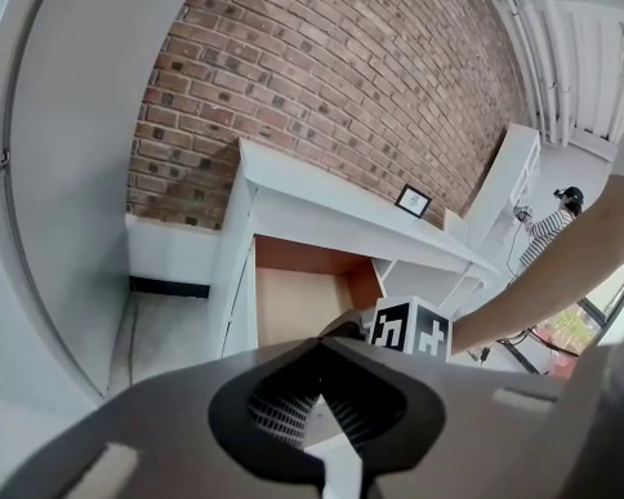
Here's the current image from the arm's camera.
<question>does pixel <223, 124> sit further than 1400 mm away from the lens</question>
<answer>No</answer>
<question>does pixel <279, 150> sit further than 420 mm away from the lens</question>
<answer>Yes</answer>
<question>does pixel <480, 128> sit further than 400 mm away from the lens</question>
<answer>Yes</answer>
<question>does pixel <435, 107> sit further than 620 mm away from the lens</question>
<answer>Yes</answer>
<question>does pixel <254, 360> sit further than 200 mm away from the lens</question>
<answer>No</answer>
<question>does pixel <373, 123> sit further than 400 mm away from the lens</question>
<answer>Yes</answer>
